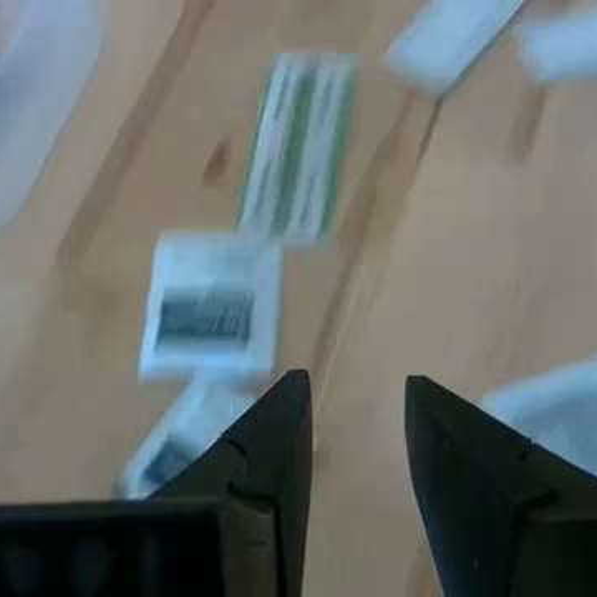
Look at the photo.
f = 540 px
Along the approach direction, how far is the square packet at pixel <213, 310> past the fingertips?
Roughly 4.1 inches ahead of the tips.
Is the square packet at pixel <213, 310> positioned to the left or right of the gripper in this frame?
Left.
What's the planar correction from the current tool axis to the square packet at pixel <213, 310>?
Move the gripper 2.0 inches left and 0.8 inches down.
